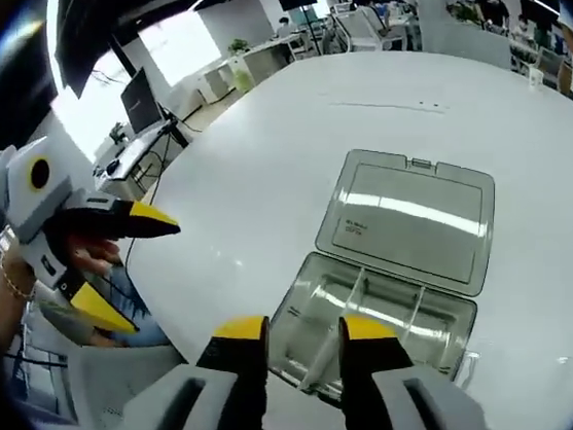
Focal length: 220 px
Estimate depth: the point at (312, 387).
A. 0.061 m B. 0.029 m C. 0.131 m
C. 0.131 m
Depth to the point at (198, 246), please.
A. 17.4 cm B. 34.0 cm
B. 34.0 cm
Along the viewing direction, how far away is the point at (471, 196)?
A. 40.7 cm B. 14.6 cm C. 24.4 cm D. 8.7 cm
B. 14.6 cm
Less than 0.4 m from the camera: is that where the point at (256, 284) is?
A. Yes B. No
A. Yes
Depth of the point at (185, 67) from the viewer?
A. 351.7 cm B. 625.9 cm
A. 351.7 cm
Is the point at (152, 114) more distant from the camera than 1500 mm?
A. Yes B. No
B. No
